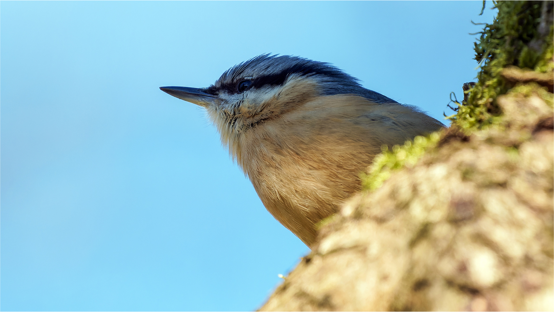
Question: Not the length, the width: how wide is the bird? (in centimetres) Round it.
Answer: About 5 centimetres.

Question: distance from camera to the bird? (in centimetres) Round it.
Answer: About 14 centimetres.

